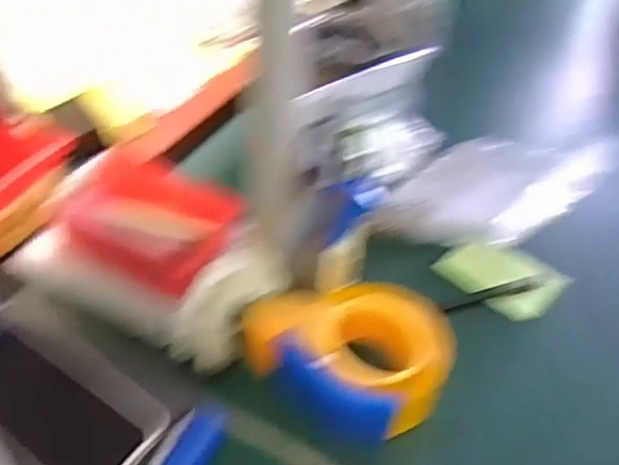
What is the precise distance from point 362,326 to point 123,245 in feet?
0.690

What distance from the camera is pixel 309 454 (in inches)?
19.47

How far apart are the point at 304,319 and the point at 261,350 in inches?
1.63

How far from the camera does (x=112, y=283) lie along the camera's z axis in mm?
558

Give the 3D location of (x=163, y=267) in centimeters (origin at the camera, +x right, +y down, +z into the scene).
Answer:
(-12.3, 2.9, 55.6)

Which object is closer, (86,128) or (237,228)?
(237,228)

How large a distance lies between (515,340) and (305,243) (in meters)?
0.196

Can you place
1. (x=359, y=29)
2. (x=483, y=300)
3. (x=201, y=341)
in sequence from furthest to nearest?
(x=359, y=29) → (x=483, y=300) → (x=201, y=341)

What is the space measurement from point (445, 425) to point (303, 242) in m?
0.191

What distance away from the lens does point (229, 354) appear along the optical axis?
52.6 cm

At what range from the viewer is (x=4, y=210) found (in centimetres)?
59.4

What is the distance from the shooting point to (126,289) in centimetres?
55.6

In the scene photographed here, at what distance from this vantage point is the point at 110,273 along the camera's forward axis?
55.7 cm

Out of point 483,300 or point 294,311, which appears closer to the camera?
point 294,311

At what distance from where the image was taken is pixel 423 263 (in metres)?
0.633

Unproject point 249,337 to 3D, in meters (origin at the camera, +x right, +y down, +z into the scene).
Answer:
(-0.047, 0.083, 0.521)

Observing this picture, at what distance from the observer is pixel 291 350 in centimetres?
51.2

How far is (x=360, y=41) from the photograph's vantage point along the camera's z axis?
81.6 centimetres

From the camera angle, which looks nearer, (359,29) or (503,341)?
(503,341)

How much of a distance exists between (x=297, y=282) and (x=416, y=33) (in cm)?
46.8

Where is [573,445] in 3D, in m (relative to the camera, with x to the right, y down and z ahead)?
(0.195, 0.157, 0.489)

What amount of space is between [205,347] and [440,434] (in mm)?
206

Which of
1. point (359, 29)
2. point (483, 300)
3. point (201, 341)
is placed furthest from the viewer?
point (359, 29)
